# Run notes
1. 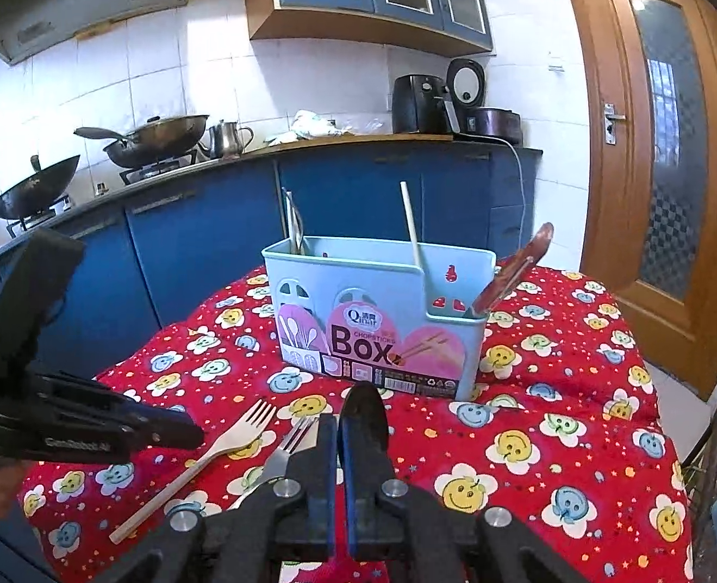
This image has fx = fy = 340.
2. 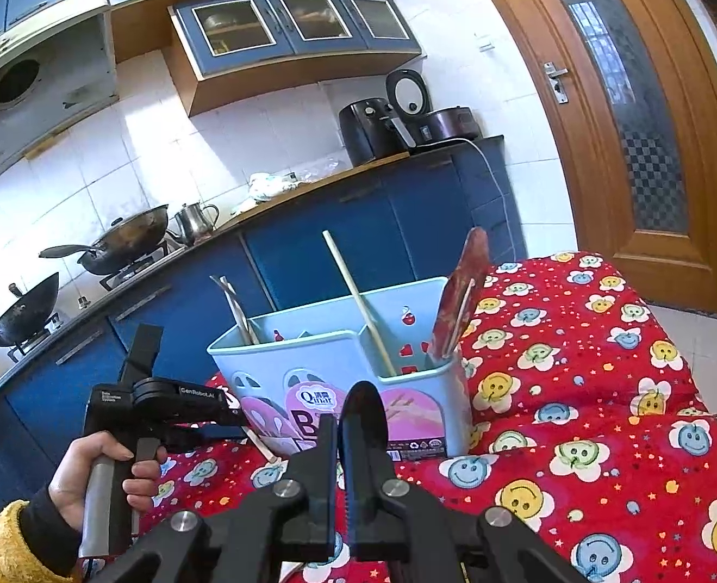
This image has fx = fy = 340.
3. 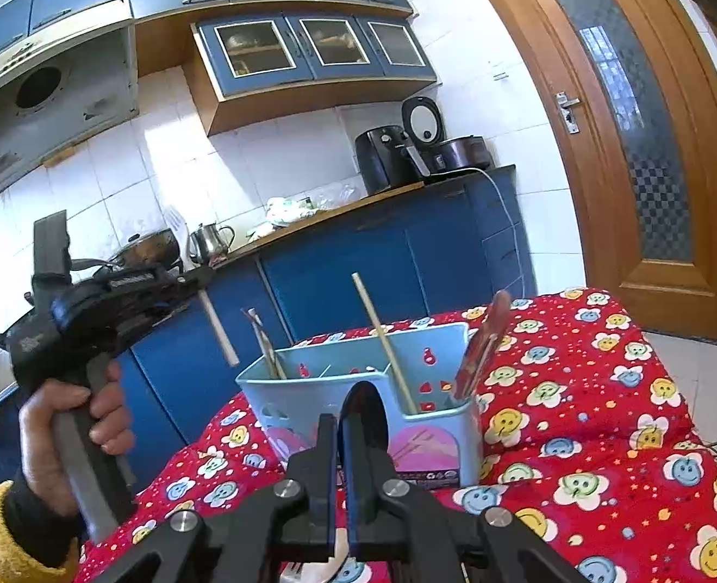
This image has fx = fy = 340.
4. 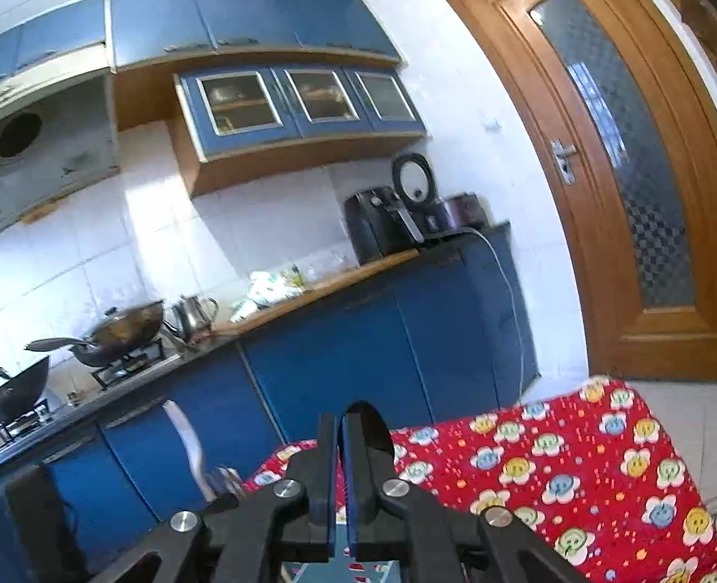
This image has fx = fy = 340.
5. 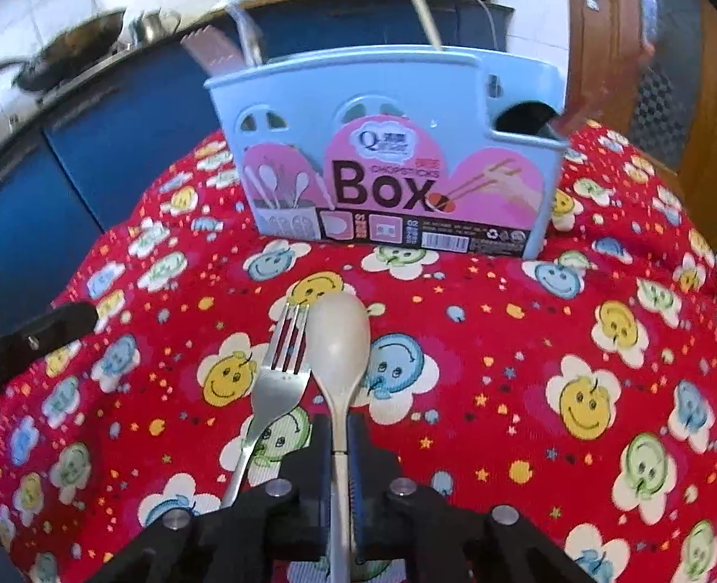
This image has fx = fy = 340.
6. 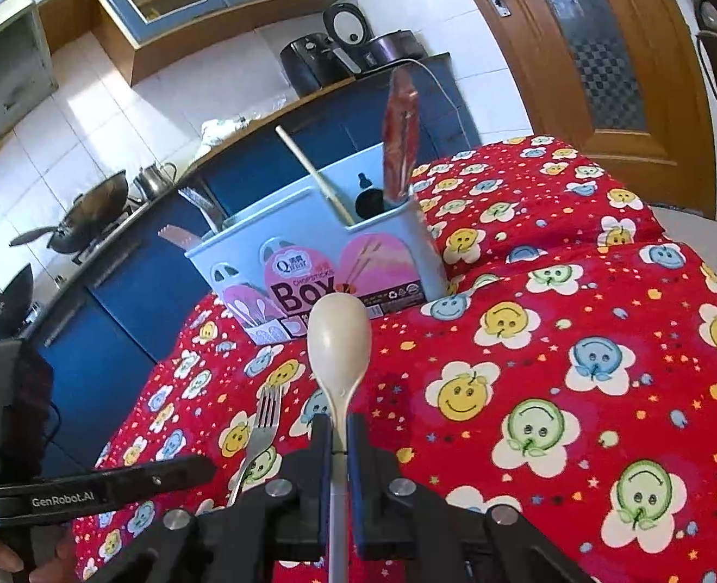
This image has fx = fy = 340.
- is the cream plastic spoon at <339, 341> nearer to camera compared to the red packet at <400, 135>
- Yes
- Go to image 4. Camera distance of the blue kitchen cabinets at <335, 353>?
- 0.854 m
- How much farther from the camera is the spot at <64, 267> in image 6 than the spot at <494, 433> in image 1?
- 0.658 m
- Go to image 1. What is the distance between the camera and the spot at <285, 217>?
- 0.845 m
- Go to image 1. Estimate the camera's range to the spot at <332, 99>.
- 1.283 m
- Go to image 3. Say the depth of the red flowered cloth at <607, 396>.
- 0.224 m
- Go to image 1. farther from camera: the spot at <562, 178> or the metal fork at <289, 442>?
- The spot at <562, 178>
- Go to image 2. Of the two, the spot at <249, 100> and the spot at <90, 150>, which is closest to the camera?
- The spot at <90, 150>
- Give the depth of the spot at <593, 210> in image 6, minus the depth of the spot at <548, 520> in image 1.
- 0.085 m
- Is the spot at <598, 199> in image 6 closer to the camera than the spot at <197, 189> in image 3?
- Yes
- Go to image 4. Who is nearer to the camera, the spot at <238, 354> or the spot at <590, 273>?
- The spot at <238, 354>
